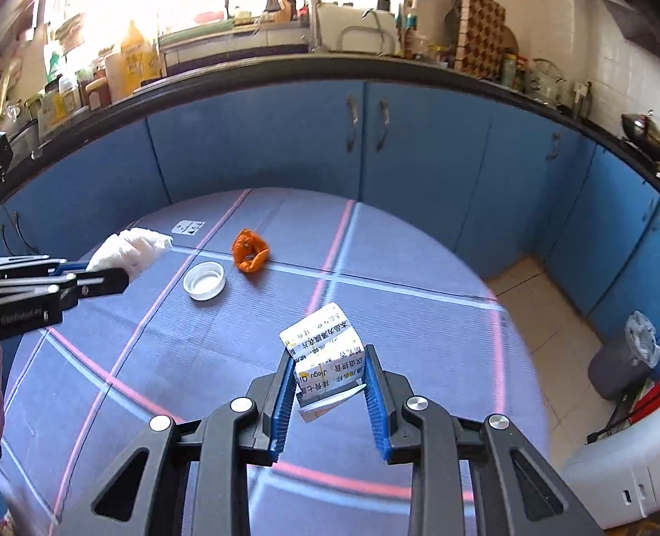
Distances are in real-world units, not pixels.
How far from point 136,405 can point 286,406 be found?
0.162m

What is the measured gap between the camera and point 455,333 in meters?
0.201

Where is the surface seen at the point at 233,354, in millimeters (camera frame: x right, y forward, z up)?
(-73, 190, -65)

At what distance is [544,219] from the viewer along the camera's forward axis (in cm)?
95.1

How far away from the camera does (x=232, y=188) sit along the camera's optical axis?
450mm

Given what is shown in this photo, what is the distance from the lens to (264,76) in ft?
1.122

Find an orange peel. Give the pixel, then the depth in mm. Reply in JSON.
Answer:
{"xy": [250, 251], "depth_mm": 265}

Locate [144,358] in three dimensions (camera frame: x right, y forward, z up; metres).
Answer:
(-0.157, 0.182, -0.074)

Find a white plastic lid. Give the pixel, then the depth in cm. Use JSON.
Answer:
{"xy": [204, 281], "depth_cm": 24.0}

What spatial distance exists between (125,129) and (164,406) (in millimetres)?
404

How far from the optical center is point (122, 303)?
0.731 ft

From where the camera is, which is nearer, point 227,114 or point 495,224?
point 227,114

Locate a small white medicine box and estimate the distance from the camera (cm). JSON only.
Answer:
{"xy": [324, 351], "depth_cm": 10.8}

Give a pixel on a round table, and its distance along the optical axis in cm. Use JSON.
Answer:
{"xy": [418, 266], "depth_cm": 25.6}

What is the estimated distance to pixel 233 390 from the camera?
0.170 meters

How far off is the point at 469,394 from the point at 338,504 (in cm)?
11.8

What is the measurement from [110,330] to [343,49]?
3.126 feet

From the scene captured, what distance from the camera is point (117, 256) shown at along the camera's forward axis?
0.145 meters

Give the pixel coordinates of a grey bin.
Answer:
[617,363]

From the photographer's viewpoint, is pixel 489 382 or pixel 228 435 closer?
pixel 228 435

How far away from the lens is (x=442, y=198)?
656mm

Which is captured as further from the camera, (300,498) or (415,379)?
(415,379)
